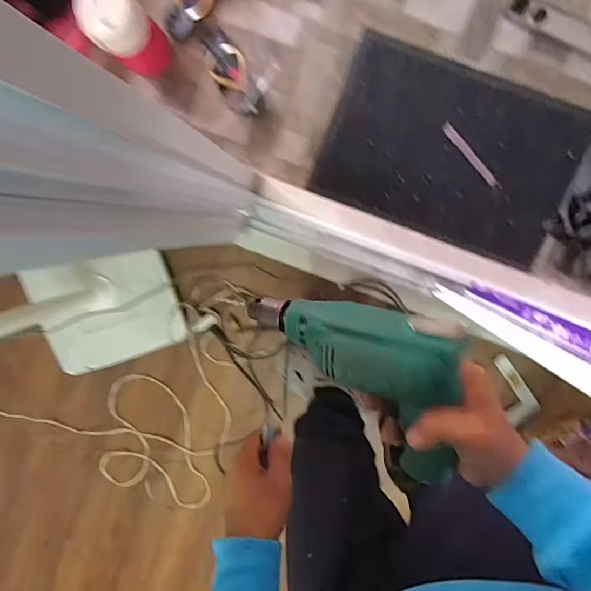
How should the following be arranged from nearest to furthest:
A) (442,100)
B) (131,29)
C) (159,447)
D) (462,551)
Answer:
(462,551)
(131,29)
(442,100)
(159,447)

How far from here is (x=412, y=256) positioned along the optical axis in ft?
3.375

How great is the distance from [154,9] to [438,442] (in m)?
1.194

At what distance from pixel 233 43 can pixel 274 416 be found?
0.966m

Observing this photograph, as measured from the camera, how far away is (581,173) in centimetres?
102.8

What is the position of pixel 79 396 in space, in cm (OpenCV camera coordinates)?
(-65.0, 30.3, 126.8)

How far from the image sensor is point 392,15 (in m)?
0.999

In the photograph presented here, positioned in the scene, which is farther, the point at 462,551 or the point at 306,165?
the point at 306,165

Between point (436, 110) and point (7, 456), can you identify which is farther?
point (7, 456)

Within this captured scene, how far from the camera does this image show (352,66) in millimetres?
1020

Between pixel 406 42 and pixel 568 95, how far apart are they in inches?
16.22

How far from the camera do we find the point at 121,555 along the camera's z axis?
1.290 m

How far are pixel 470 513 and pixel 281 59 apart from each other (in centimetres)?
101.1

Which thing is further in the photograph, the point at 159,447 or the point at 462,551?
the point at 159,447

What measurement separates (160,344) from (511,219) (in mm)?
972

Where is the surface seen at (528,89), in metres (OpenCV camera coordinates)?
(0.567, -0.500, 1.026)

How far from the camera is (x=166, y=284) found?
1.113 m

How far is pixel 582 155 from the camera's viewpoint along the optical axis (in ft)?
3.361

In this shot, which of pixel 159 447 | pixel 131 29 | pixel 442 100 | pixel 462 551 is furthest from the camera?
pixel 159 447

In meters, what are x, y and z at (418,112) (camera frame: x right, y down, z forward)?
(0.297, -0.443, 1.020)

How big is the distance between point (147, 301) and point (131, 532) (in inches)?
29.40

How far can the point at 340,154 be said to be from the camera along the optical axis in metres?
1.048

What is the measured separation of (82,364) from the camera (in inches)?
45.91
